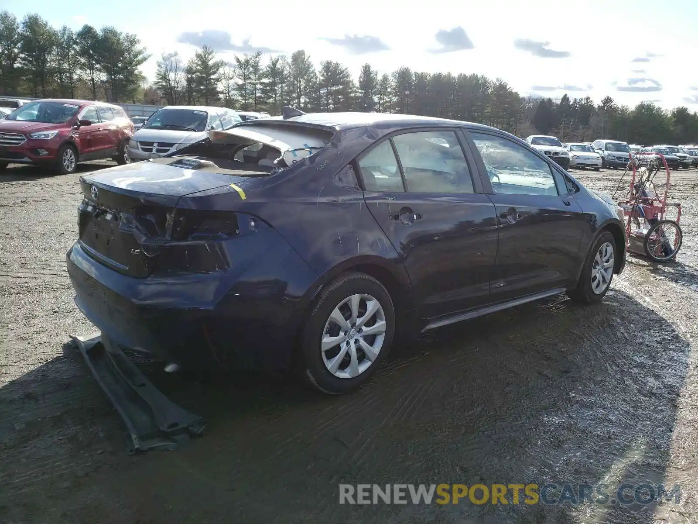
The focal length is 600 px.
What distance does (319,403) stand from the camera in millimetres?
3602

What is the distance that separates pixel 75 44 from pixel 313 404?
7535 cm

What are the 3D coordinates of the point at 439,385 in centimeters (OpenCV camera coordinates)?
(59, 81, 392)

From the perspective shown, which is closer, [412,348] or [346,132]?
[346,132]

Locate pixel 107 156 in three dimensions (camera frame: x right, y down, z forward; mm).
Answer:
(-6227, -2722, 15516)

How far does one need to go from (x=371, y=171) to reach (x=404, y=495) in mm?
1922

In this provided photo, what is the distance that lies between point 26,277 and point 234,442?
3719mm

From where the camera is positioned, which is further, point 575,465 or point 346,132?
point 346,132

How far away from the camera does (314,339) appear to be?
11.1ft

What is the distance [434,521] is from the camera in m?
2.63

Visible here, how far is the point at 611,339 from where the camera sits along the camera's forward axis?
4.91 meters

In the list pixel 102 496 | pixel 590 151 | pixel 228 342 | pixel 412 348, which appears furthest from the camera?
pixel 590 151

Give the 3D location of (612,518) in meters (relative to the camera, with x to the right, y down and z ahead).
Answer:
(1.18, 1.15, 2.70)

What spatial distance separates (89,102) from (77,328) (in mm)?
12475

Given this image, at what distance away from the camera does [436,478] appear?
2.91 meters

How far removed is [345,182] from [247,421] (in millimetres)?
1493

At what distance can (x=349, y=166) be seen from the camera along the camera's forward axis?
12.0 ft

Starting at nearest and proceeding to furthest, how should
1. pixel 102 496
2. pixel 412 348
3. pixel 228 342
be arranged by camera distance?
pixel 102 496
pixel 228 342
pixel 412 348

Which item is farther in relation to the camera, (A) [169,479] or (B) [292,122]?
(B) [292,122]

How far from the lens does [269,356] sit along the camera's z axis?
3293 millimetres

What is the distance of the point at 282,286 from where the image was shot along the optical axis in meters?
3.19

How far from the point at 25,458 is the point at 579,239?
14.7 feet

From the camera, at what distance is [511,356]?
175 inches
